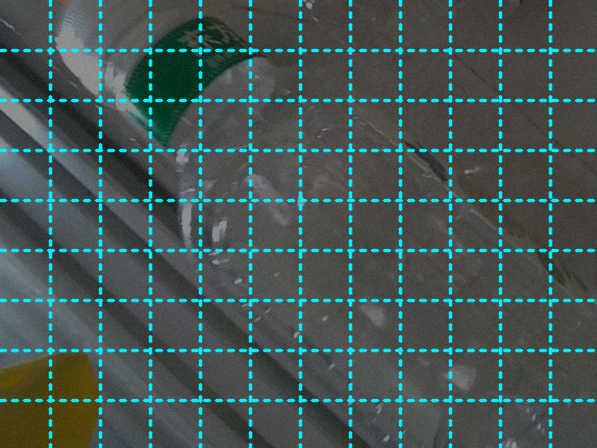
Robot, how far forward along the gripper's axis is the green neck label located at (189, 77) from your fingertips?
~0.059 m

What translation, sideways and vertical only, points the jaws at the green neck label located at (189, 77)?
0.041 m to the left, 0.039 m up

